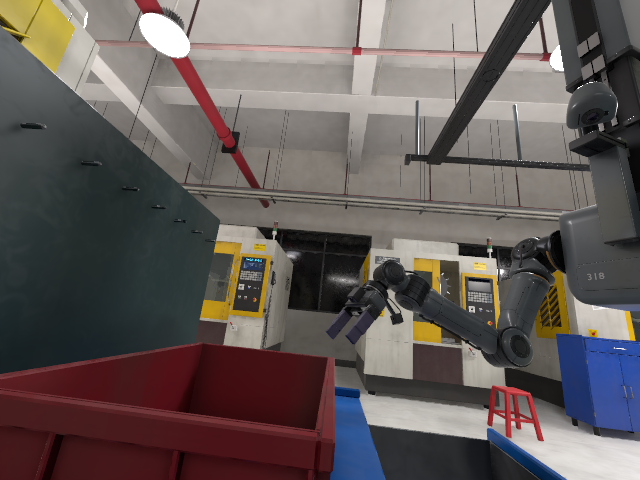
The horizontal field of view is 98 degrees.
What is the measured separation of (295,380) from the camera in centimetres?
47.9

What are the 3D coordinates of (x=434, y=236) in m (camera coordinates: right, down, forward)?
(2.976, -0.091, 7.260)

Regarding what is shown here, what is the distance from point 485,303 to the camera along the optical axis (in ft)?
13.965

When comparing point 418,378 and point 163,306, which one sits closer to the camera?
point 163,306

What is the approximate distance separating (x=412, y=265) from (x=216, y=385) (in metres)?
4.376

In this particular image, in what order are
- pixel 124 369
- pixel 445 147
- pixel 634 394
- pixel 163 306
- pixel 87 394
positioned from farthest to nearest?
pixel 634 394, pixel 445 147, pixel 163 306, pixel 124 369, pixel 87 394

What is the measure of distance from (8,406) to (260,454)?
0.503ft

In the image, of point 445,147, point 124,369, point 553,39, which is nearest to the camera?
point 124,369

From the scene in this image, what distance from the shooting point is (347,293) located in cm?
709.3

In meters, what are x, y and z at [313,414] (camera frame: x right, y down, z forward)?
(-0.011, 0.290, 0.464)

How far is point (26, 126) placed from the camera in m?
0.321

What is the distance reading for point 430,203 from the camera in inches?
221.67

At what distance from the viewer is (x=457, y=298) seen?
5.497 meters

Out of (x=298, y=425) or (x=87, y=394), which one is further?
(x=298, y=425)

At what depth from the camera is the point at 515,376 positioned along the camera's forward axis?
5.510 metres

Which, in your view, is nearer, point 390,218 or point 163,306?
point 163,306

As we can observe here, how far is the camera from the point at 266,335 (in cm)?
450.9

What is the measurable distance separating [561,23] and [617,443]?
14.856 feet

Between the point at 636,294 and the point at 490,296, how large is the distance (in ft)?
13.728

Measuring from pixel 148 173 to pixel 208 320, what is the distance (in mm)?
4391

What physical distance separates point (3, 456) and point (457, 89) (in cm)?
624.9

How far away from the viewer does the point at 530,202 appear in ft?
24.239

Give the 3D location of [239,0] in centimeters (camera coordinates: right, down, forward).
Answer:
(-127.2, -378.6, 441.5)
